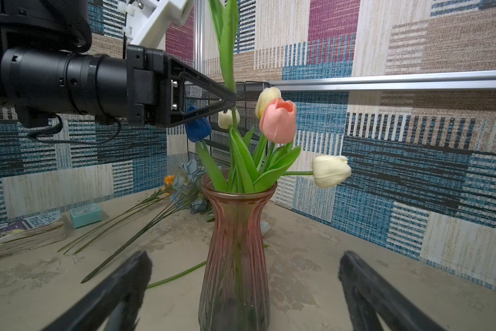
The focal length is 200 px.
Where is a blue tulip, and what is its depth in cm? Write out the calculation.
Location: (199, 129)
Endpoints: (186, 133), (210, 126)
Apparent size = √((210 - 186)² + (133 - 126)²) = 25 px
Real size ≈ 3.1 cm
Distance = focal length × real size / apparent size = 200 × 3.1 / 25 = 24.8 cm
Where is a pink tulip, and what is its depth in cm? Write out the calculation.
Location: (278, 123)
Endpoints: (260, 120), (296, 120)
Apparent size = 296 - 260 = 36 px
Real size ≈ 3.3 cm
Distance = focal length × real size / apparent size = 200 × 3.3 / 36 = 18.3 cm
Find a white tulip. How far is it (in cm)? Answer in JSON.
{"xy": [333, 167], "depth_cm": 24.6}
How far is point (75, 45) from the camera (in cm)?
19.1
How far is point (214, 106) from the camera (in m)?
0.221
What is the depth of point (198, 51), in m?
0.895
